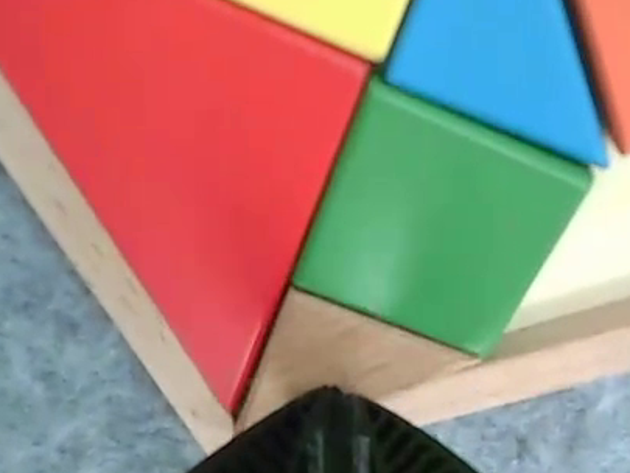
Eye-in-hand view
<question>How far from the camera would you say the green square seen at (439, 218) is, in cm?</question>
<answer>Depth: 10.4 cm.</answer>
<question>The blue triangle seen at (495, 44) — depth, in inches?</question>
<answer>Roughly 3.6 in.</answer>
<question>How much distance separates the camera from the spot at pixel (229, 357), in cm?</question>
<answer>Maybe 12.3 cm.</answer>
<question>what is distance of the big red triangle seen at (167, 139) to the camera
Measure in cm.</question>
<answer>Its depth is about 10.6 cm.</answer>
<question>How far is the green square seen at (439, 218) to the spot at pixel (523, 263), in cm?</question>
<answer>The distance is about 1.5 cm.</answer>
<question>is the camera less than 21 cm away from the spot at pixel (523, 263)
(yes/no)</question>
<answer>yes</answer>
